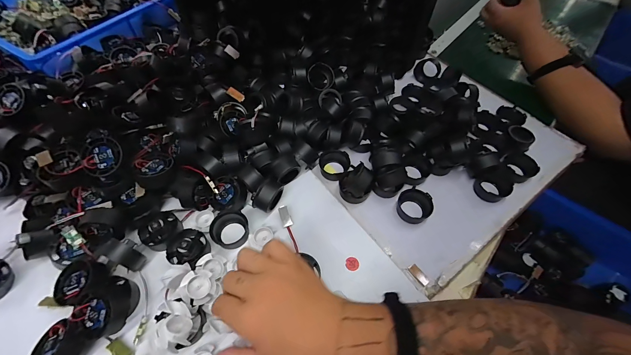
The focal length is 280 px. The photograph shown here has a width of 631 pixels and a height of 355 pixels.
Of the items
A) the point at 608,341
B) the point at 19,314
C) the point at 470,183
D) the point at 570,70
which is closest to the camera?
the point at 608,341

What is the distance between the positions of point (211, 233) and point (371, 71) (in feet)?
1.463

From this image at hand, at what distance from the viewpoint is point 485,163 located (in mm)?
464

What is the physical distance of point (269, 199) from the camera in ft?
1.335

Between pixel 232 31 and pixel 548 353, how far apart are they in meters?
0.675

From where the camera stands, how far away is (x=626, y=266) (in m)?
0.652

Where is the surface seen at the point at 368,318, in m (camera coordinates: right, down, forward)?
(0.048, 0.129, 0.256)

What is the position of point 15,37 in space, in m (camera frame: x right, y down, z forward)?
(-0.731, -0.341, 0.684)

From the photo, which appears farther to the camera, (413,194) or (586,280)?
(586,280)

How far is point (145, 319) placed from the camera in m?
0.342

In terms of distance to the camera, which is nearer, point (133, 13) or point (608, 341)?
point (608, 341)

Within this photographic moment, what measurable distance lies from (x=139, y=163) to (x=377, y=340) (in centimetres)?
37.5

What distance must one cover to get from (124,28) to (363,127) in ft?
1.974

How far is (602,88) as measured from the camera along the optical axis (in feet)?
1.813

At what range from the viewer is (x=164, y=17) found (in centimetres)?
70.6

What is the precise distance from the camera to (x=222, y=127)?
464mm

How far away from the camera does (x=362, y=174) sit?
417 millimetres

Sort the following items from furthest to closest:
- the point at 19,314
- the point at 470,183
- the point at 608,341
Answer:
the point at 470,183 > the point at 19,314 > the point at 608,341

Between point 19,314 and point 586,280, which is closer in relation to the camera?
point 19,314

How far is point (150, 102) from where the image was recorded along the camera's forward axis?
17.63 inches

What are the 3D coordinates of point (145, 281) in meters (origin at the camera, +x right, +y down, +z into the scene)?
(-0.226, 0.139, 0.373)

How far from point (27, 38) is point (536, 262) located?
127.4 cm

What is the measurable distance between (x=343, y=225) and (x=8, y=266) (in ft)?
1.489
